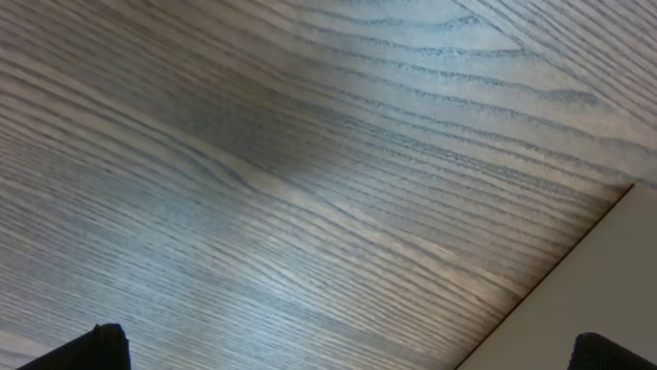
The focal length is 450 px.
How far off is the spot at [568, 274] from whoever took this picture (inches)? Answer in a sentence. Looking through the camera, the spot at [568, 274] is about 10.7 inches away.
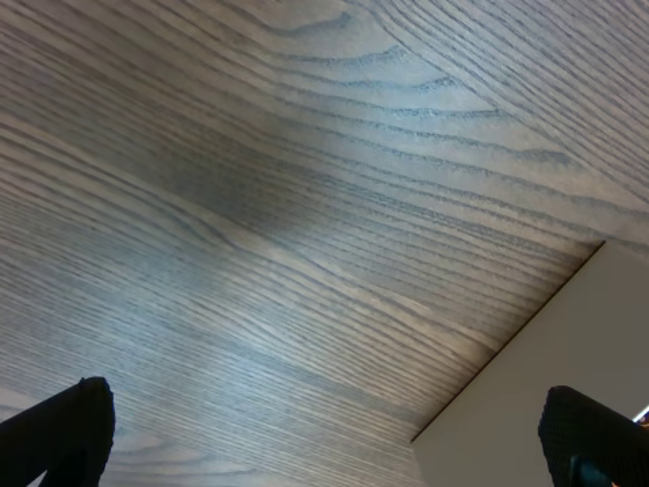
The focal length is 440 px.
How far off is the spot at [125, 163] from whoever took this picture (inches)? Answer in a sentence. Looking through the camera, the spot at [125, 163] is about 9.0 inches away.
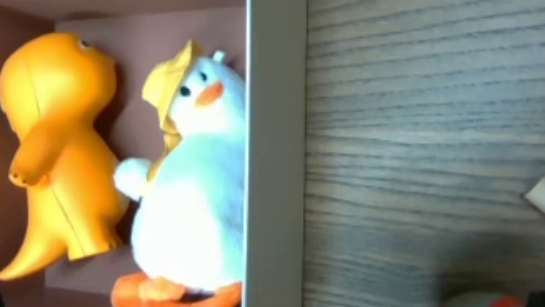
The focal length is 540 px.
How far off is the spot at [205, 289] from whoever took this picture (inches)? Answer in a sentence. Looking through the camera, the spot at [205, 289] is about 10.8 inches away.
